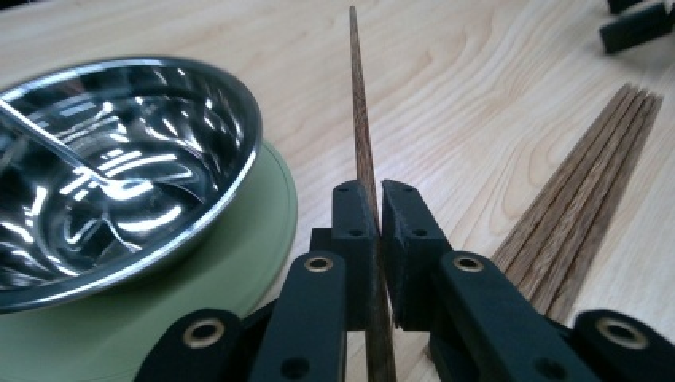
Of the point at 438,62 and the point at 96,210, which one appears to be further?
the point at 438,62

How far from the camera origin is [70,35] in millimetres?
301

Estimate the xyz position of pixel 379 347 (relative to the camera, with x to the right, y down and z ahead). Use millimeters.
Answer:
(10, 37, 82)

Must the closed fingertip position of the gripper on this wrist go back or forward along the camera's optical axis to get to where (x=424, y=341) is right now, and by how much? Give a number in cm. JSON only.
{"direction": "forward", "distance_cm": 2.1}

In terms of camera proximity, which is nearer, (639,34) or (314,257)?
(314,257)

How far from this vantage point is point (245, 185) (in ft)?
0.607

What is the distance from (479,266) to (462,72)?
229mm

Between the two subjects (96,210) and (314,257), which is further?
(96,210)

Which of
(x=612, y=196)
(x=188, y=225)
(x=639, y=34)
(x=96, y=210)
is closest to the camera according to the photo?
(x=188, y=225)

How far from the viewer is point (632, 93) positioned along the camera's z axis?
0.246 metres

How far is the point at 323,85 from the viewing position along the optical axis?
0.827 feet

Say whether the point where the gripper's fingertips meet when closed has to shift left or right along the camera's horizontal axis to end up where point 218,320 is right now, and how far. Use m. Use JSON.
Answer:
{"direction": "left", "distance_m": 0.031}

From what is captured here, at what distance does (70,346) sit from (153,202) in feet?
0.210

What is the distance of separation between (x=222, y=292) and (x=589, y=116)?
25.2 cm

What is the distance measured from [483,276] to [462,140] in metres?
0.161

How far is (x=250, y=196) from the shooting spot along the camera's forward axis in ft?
0.592

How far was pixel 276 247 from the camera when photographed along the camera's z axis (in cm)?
16.2

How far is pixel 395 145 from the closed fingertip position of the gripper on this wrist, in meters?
0.108

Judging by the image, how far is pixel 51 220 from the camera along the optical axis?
0.509ft

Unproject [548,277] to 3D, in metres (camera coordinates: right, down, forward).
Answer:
(0.095, 0.039, 0.154)

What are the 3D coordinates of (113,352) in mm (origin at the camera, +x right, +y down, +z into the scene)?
(-87, 63, 133)

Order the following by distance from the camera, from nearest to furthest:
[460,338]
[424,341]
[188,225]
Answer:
[460,338] < [188,225] < [424,341]

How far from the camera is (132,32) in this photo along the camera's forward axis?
30.6cm

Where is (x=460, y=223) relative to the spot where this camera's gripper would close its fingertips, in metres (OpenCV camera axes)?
(0.053, 0.009, 0.062)

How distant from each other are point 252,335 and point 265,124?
6.96 inches

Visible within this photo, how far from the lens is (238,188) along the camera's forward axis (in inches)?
4.89

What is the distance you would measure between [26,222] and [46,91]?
2.50 inches
